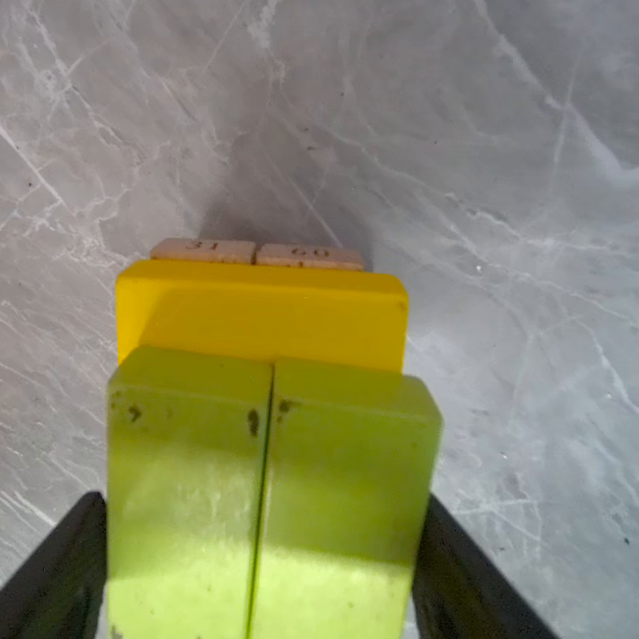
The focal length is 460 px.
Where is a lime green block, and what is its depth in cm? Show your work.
Pixel: (355, 422)
Edge pixels: (262, 515), (421, 530)
Apparent span = sqrt((421 - 262)**2 + (530 - 515)**2) = 160 px
Actual span ~ 2.9 cm
Depth = focal length * actual span / apparent span = 460 * 2.9 / 160 = 8.3 cm
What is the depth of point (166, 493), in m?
0.085
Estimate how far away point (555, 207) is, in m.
0.139
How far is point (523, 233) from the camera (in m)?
0.142
